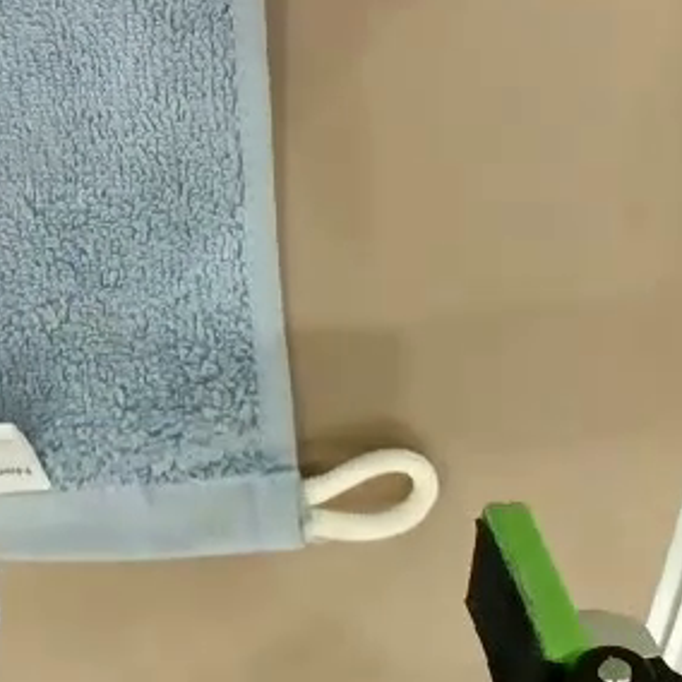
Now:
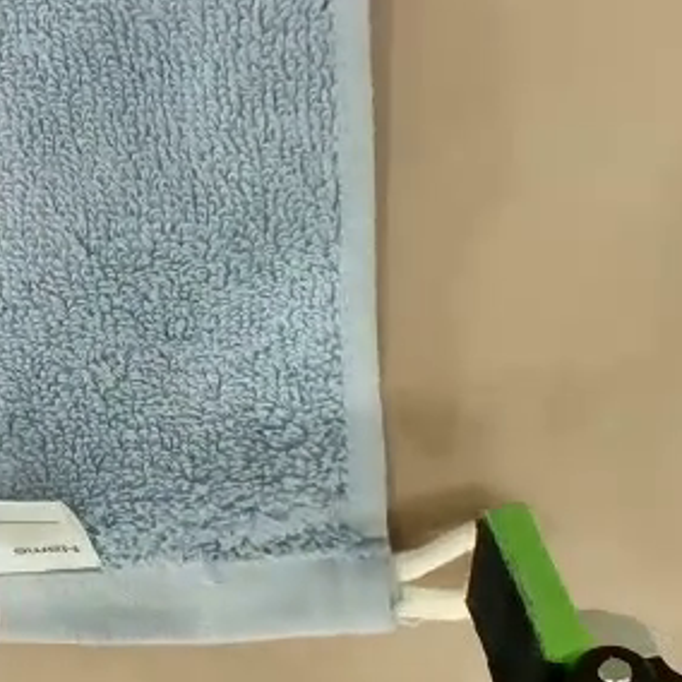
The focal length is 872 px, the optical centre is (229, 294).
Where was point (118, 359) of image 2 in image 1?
[61, 303]
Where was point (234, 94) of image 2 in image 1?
[151, 83]
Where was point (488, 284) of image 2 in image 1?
[372, 241]
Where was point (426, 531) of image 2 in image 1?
[331, 459]
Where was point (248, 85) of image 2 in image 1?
[162, 75]
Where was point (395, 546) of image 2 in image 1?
[303, 472]
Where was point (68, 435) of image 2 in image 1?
[20, 369]
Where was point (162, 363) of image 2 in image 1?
[98, 308]
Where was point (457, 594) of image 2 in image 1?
[361, 518]
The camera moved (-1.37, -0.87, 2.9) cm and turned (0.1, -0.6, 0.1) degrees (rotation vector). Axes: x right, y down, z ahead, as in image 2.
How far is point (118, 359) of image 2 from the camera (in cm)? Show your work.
Same point in image 1: (61, 303)
Lens distortion: small
With the camera's turn undone = (61, 303) rotated by (-0.1, 0.6, -0.1) degrees = (70, 305)
Parallax in y = 305 − 359 = -54 px
Pixels from centre = 305 − 294 = 11 px
Depth = (focal length × move down − pixels from centre × move ahead) / parallax = (872 × (-0.87) − 11 × 2.9) / (-54) = (-758.64 − 31.9) / (-54) = -790.54 / (-54) = 14.6 cm
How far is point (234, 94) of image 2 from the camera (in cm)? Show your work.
Same point in image 1: (151, 83)
Lens distortion: small
With the camera's turn undone = (151, 83) rotated by (-0.1, 0.6, -0.1) degrees = (160, 85)
Parallax in x = 160 − 234 = -74 px
Pixels from centre = 160 − 229 = -69 px
Depth = (focal length × move right − pixels from centre × move ahead) / parallax = (872 × (-1.37) − (-69) × 2.9) / (-74) = (-1194.64 − (-200.1)) / (-74) = -994.54 / (-74) = 13.4 cm
